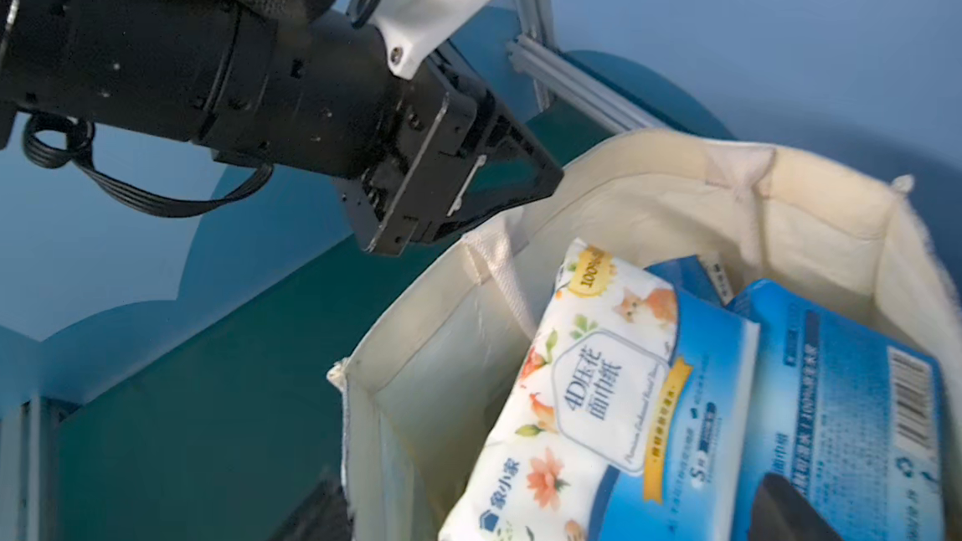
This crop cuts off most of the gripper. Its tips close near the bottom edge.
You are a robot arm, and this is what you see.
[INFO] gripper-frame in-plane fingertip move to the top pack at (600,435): right by 2.5 cm, down by 7.7 cm
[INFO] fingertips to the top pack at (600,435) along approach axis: 9.1 cm
